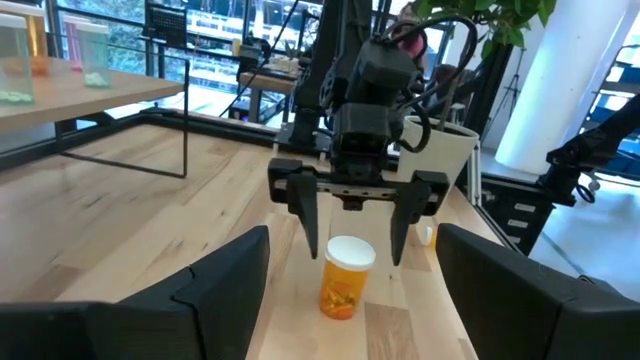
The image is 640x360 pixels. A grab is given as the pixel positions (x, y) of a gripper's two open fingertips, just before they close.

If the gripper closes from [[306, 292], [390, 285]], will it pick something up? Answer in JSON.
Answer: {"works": true}

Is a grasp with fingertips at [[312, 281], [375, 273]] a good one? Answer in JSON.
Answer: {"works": true}

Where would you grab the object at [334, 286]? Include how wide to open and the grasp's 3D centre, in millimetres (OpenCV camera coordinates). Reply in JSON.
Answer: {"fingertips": [[311, 266], [378, 286]], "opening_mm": 65, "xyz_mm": [20, 88, 306]}

